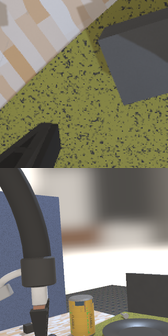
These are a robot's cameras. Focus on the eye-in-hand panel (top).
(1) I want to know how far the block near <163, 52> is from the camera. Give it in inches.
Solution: roughly 6 in
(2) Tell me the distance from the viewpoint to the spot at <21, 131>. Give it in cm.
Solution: roughly 20 cm
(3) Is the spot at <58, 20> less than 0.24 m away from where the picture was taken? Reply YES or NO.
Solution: YES
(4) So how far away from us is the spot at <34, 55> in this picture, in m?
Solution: roughly 0.18 m
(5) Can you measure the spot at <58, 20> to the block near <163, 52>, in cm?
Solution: roughly 6 cm
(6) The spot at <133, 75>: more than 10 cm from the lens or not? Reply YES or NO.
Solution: YES
